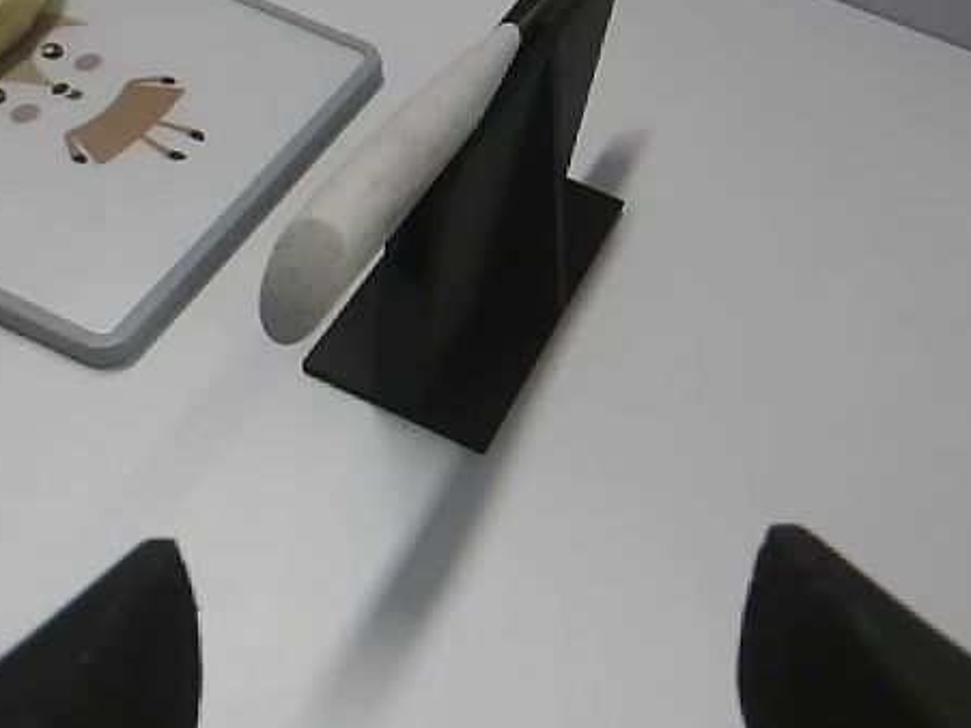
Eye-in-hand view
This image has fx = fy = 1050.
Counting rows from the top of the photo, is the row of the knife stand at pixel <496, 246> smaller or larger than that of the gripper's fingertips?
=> smaller
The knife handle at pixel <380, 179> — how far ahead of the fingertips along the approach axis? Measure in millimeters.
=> 160 millimeters
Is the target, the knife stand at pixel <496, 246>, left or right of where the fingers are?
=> right
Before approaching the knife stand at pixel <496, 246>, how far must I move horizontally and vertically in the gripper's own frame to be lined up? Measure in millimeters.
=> 12 millimeters to the right and 38 millimeters down
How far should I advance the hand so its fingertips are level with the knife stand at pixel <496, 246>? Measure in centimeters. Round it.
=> 28 centimeters
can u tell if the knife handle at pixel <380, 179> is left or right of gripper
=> left
